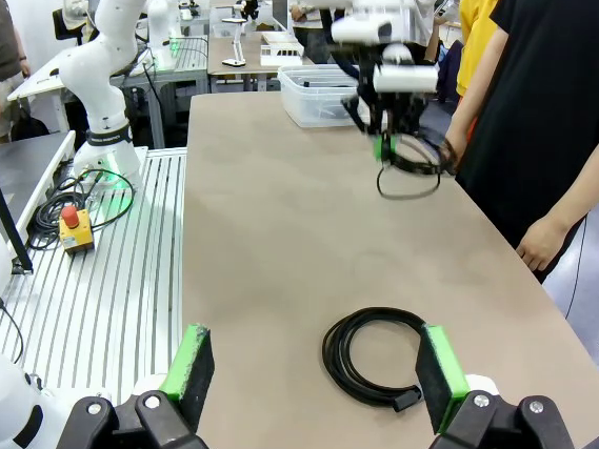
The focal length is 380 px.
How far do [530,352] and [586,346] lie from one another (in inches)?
61.46

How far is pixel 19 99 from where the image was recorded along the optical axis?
1.60 m

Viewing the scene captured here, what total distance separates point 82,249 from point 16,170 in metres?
0.45

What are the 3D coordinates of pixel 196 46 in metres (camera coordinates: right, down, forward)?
(-0.702, -1.212, 2.338)

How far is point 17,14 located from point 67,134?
10.355 feet

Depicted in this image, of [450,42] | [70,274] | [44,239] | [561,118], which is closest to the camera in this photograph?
[561,118]

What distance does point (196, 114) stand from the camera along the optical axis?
3.351 ft

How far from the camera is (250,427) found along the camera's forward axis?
38.5 centimetres

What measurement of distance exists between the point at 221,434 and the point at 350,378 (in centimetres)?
16.7

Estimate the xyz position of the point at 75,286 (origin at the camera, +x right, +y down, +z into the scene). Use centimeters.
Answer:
(-47.4, 12.8, 70.2)

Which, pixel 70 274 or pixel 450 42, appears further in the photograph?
pixel 450 42

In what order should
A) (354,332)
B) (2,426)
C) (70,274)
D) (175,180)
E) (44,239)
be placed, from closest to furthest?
(2,426), (354,332), (70,274), (44,239), (175,180)

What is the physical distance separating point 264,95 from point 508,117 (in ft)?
2.40

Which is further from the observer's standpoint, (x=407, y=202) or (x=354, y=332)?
(x=407, y=202)

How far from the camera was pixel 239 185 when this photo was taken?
2.463ft

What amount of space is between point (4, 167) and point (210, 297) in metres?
0.94

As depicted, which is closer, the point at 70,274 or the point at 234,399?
the point at 234,399

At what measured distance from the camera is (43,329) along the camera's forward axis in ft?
1.99

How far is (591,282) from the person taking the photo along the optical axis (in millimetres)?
1825

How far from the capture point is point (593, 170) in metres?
0.56

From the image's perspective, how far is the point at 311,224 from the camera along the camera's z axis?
2.202 ft

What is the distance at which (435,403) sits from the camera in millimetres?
106

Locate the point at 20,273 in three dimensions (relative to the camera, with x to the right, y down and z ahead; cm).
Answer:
(-63.4, 10.7, 69.7)
